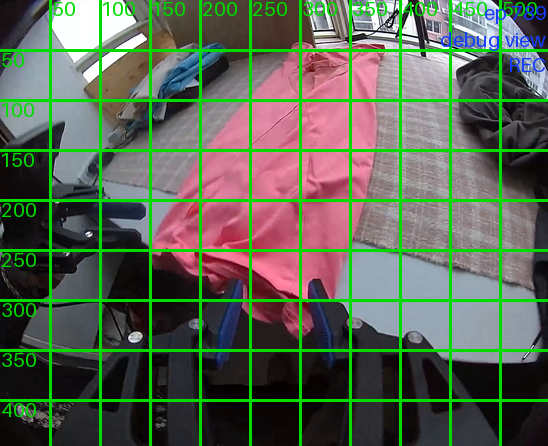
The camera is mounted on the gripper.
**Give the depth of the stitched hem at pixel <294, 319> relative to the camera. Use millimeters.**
131mm

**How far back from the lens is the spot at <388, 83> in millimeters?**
247mm

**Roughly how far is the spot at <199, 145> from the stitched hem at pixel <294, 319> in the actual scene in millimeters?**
267mm

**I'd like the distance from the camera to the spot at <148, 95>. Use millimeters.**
343mm

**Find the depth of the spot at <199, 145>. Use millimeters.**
282mm

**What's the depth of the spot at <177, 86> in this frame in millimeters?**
365mm

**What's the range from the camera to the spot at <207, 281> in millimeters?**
160mm

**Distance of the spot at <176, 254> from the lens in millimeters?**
171mm

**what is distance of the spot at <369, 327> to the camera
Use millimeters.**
70mm

